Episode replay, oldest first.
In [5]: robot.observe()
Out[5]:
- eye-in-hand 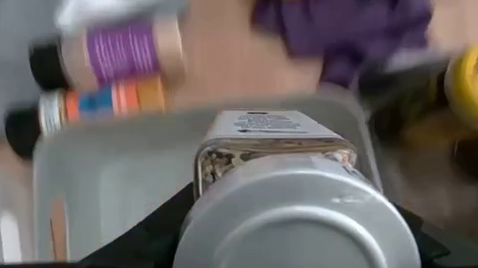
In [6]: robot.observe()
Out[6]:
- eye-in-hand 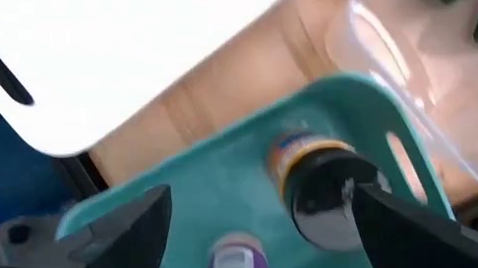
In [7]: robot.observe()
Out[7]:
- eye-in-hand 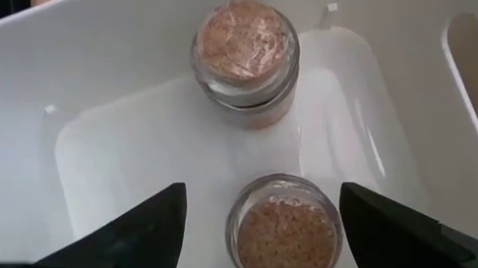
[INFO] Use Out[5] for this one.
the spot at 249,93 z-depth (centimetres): 28.5
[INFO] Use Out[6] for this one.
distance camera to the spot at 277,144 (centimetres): 21.7
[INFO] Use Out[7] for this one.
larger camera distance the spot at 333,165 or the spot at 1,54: spot at 333,165
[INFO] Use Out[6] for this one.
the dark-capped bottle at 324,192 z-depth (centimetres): 14.0
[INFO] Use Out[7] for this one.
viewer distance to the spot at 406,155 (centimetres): 15.8
